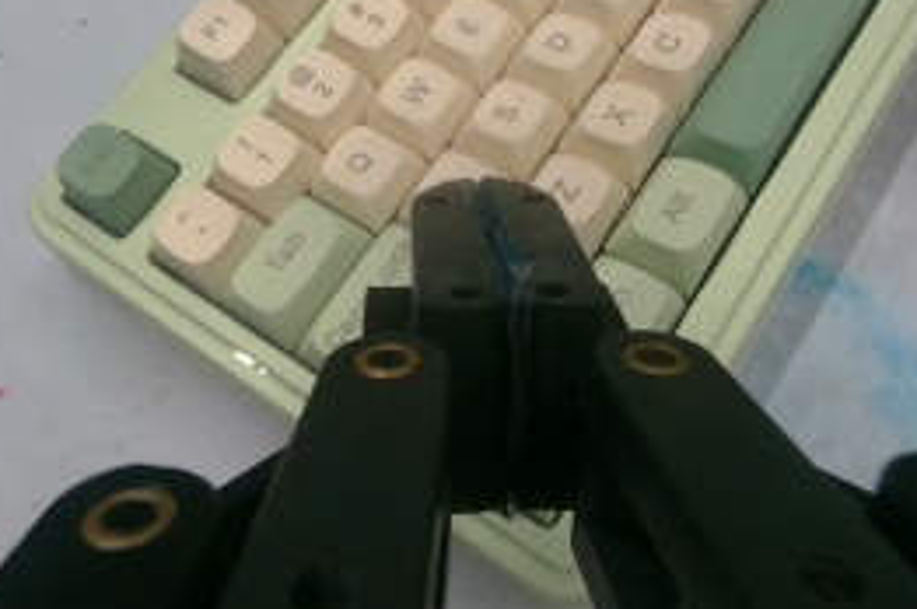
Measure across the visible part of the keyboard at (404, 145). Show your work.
Actual span ≈ 15.6 cm
Opposite edges: (68, 145), (862, 145)
Span in pixels = 862 - 68 = 794 px
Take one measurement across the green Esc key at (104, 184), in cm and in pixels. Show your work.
Actual span ≈ 1.8 cm
Opposite edges: (84, 211), (137, 141)
Span in pixels = √((137 - 84)² + (211 - 141)²) = 88 px
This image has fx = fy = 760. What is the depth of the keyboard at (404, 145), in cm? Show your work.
Distance = focal length × actual span / span in pixels = 760 × 15.6 / 794 = 14.9 cm
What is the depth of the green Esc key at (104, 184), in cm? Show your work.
Distance = focal length × actual span / span in pixels = 760 × 1.8 / 88 = 15.5 cm
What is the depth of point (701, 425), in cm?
6.9
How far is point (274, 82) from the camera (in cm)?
16.5
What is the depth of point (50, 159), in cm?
20.9
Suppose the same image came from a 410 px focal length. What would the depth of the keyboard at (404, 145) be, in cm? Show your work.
Distance = focal length × actual span / span in pixels = 410 × 15.6 / 794 = 8.1 cm
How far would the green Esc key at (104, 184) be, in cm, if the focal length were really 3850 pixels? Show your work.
Distance = focal length × actual span / span in pixels = 3850 × 1.8 / 88 = 78.8 cm
